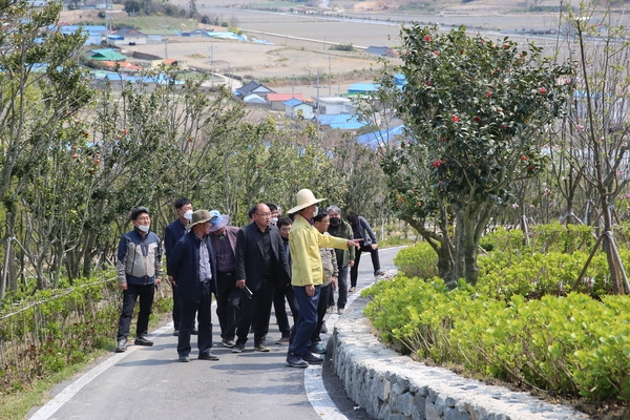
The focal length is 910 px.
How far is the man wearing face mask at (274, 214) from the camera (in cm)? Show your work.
Edges: (270, 202), (276, 225)
Real span ≈ 35.2 cm
Apparent span = √((276 − 270)² + (225 − 202)²) = 24 px
Distance from the camera = focal length × real span ÷ apparent span = 910 × 35.2 ÷ 24 = 1334.7 cm
